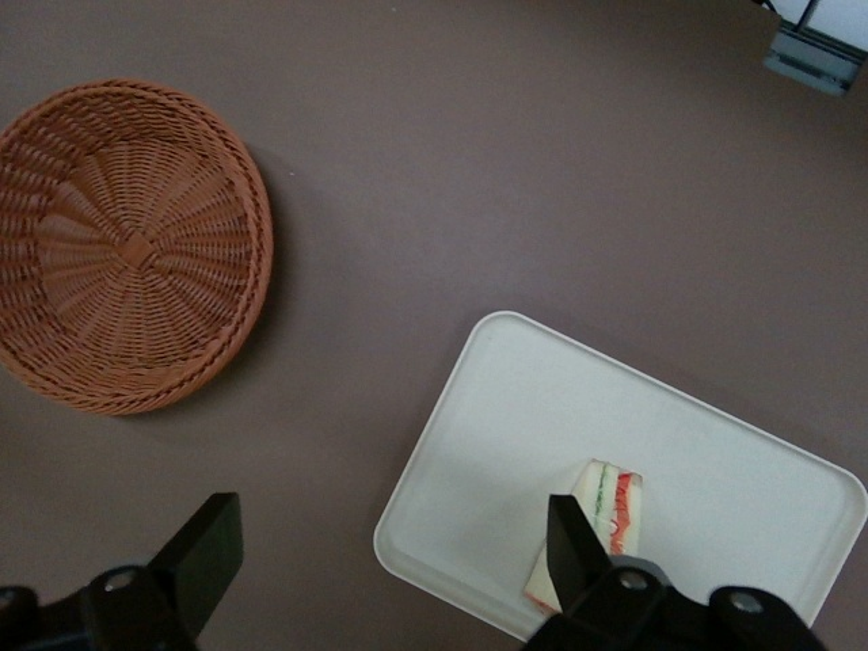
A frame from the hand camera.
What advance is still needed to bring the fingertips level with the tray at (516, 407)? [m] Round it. 0.31
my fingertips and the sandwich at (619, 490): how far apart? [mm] 350
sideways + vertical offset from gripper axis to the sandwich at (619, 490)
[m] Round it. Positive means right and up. 0.17, -0.13
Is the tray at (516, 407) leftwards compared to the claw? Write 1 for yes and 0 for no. 0
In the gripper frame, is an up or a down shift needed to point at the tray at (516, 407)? down
